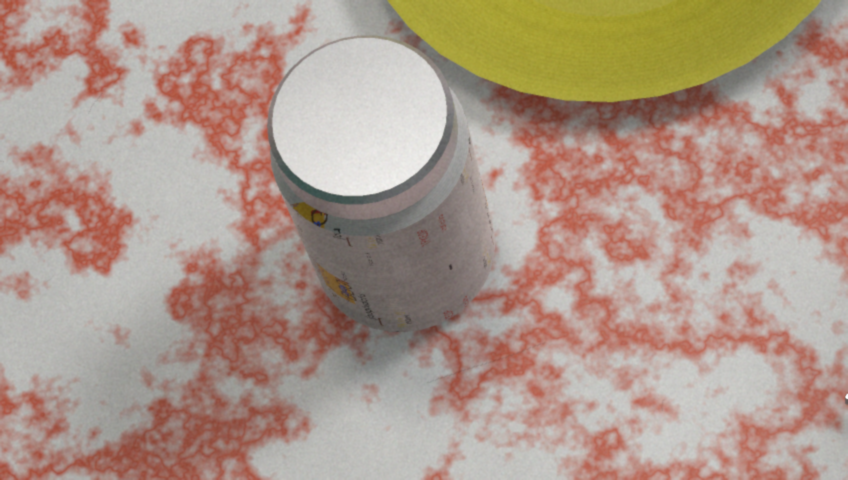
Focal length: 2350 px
Test: the jar width greater than 100mm? (Y/N) N
